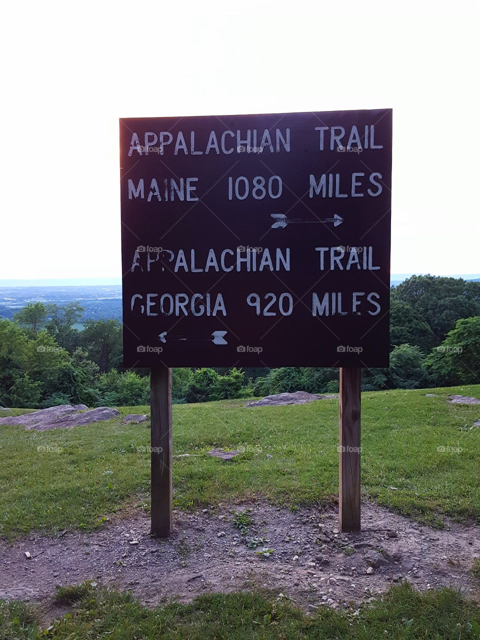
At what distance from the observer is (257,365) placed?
4605 millimetres

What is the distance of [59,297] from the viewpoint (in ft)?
243

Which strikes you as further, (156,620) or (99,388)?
(99,388)

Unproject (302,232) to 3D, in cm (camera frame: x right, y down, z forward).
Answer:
(63, -88, 461)

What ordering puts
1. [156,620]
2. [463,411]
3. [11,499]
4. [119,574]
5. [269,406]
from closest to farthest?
[156,620]
[119,574]
[11,499]
[463,411]
[269,406]

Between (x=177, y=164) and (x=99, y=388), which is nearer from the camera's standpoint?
(x=177, y=164)

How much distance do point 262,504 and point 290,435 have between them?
148 inches

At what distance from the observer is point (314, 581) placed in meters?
4.05

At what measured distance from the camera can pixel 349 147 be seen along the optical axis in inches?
178

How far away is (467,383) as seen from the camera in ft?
82.8

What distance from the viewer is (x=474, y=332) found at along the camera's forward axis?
2509cm

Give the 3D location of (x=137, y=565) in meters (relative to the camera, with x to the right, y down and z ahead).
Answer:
(-0.96, 2.32, 4.34)

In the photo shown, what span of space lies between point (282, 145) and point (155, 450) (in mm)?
3368

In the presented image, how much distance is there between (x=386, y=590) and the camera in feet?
12.8

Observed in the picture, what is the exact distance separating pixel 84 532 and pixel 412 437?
6.05 m

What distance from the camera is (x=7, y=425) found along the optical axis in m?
12.0

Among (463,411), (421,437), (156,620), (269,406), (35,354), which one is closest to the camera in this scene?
(156,620)

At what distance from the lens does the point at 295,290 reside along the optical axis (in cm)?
464

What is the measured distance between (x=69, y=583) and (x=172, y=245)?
3.26 metres

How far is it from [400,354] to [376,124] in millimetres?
25215

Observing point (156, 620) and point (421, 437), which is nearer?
point (156, 620)

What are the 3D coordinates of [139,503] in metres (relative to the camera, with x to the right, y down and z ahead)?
(-1.24, 2.27, 5.71)

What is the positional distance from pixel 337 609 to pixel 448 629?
0.80 metres
